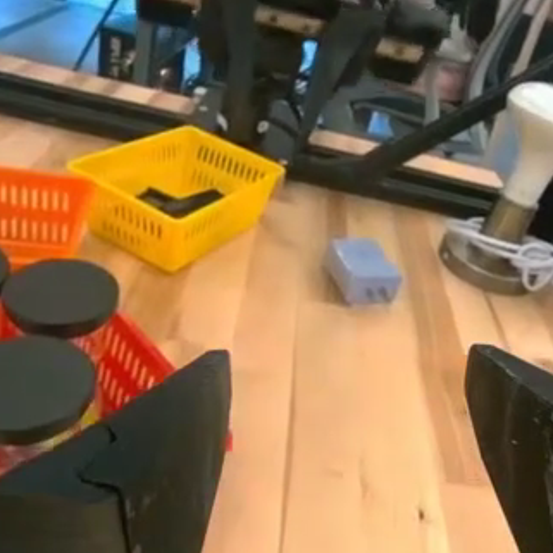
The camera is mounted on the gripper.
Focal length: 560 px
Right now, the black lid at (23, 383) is 5.4 inches from the gripper tips.
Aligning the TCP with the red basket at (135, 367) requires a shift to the left.
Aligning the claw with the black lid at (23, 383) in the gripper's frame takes 4.2 inches left and 1.8 inches down.
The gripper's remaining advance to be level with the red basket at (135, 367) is 6.2 inches.
